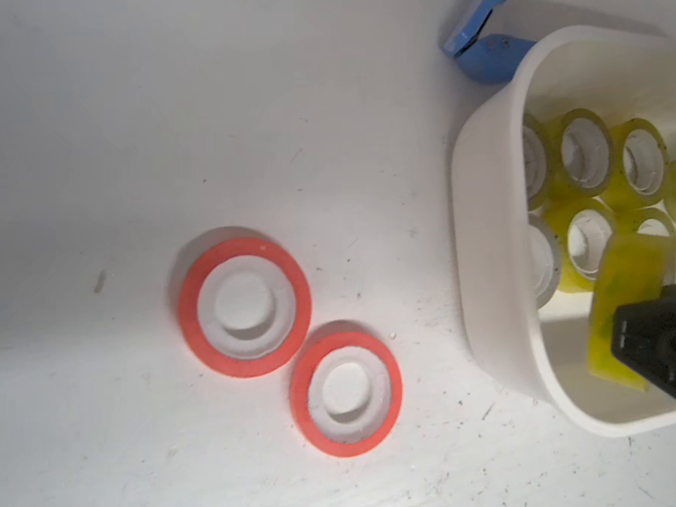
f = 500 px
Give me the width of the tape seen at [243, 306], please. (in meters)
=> 0.052 m.
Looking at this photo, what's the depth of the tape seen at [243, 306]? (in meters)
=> 0.210 m.
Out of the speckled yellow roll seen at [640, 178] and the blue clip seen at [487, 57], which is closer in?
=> The blue clip.
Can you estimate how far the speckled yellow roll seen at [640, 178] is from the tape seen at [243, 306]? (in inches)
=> 9.7 in.
